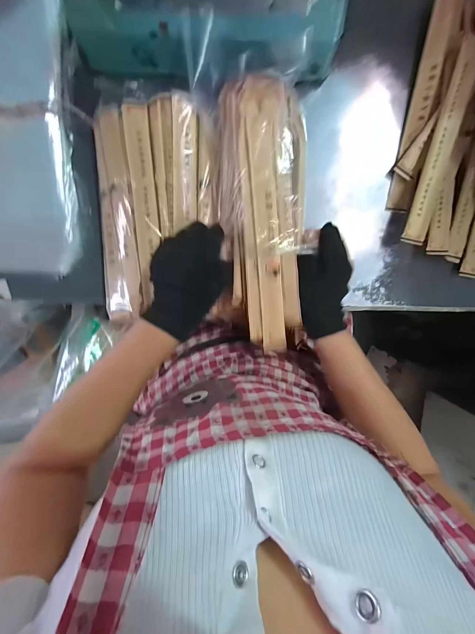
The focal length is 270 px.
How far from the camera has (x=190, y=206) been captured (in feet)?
1.13

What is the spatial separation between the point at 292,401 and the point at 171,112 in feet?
1.16

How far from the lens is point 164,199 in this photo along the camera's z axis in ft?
1.12

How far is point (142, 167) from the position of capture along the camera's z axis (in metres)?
0.33

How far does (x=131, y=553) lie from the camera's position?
0.14 metres

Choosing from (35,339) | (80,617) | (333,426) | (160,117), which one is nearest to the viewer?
(80,617)

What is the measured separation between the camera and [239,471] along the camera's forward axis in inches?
7.25

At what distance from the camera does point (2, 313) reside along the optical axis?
53.2 cm

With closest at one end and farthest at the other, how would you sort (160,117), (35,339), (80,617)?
(80,617) → (160,117) → (35,339)

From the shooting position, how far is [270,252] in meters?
0.32

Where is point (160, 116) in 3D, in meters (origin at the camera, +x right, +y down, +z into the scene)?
(-0.092, -0.240, 0.321)

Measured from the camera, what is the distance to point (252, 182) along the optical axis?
1.010 feet

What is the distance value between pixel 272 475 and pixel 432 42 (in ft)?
1.78

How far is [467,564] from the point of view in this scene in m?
0.16

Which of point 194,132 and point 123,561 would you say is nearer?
point 123,561

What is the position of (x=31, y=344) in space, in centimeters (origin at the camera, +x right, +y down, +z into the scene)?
(-48.0, 6.3, 62.5)

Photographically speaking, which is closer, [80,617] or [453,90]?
[80,617]

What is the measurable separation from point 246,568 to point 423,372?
1082mm

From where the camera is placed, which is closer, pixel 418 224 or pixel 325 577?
pixel 325 577

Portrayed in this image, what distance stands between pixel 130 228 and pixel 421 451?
17.45 inches

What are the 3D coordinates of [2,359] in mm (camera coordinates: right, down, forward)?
(-489, 87, 557)

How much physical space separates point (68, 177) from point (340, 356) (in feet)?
1.38

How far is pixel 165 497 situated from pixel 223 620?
0.07 metres
